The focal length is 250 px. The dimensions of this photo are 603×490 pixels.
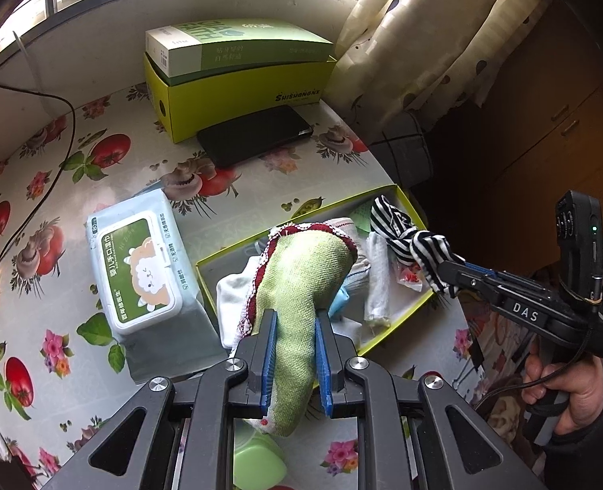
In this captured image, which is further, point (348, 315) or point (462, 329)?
point (462, 329)

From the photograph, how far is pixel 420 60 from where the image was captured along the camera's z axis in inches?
13.11

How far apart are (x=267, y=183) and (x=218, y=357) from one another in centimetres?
21.1

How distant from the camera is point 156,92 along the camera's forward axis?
0.807 feet

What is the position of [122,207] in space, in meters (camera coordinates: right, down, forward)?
(-0.165, -0.037, 0.182)

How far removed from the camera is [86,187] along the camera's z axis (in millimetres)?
228

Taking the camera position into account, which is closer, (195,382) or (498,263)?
(195,382)

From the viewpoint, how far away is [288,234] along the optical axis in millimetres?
138

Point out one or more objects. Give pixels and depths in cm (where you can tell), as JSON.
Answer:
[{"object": "black cable", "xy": [46, 194]}, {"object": "black phone", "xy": [254, 135], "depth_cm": 31.8}, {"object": "curtain", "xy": [435, 45]}, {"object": "yellow-green box", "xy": [238, 93], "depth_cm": 28.2}, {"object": "shallow yellow-green tray", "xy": [294, 221]}]

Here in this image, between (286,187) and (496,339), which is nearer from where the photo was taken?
(286,187)

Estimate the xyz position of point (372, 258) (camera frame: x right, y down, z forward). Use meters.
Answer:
(0.077, 0.014, 0.262)

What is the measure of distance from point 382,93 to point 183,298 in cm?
49.8

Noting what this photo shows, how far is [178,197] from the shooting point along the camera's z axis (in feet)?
0.864

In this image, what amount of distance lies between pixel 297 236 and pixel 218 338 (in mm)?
122

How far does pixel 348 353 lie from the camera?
0.281 ft

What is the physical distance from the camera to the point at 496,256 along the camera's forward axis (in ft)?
2.554

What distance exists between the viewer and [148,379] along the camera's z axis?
0.537ft

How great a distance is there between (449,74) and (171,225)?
0.854 m
